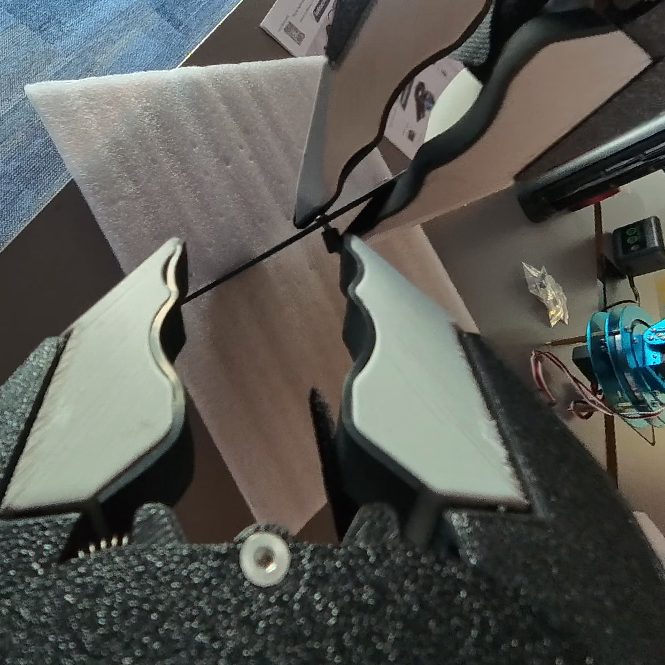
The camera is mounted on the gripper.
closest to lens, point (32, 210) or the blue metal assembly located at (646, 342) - The blue metal assembly located at (646, 342).
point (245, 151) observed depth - 31 cm.
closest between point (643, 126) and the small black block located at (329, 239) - The small black block located at (329, 239).
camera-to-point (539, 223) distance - 60 cm.
